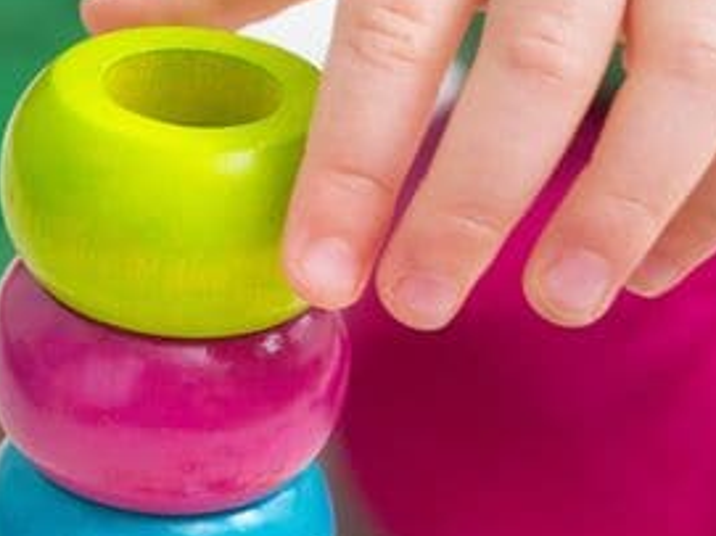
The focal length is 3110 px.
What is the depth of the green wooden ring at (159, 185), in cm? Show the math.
Opposite edges: (0, 157), (302, 157)
True size: about 4.5 cm
Size in pixels = 302 - 0 = 302 px
Depth = focal length * true size / size in pixels = 3110 * 4.5 / 302 = 46.3 cm
